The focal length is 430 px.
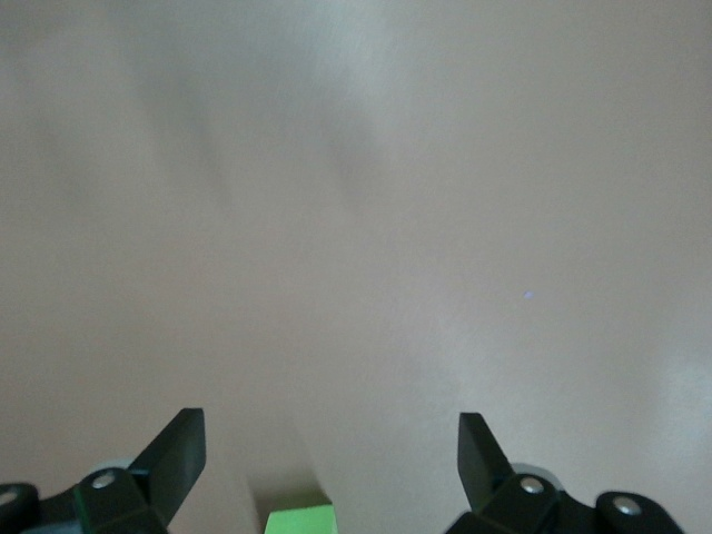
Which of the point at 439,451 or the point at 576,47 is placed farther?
the point at 439,451

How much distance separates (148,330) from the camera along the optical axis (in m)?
0.369

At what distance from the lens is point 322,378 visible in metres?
0.373

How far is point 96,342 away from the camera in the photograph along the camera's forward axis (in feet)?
1.217

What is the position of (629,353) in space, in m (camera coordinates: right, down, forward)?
(0.231, 0.070, 0.366)

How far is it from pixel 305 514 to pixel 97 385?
0.710 ft

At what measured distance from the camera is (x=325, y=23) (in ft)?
1.088

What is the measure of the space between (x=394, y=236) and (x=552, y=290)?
0.459ft

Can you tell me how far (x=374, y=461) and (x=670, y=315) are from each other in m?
0.283

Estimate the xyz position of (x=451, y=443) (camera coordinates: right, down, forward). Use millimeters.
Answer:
(81, 152, 380)

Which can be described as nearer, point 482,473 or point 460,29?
point 482,473

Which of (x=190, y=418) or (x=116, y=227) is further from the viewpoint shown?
(x=116, y=227)

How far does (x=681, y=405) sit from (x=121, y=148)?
1.708ft

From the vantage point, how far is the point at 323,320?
0.366 m

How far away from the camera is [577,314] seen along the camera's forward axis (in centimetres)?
36.2

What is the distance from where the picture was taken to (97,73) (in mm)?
339

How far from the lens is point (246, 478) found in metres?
0.388
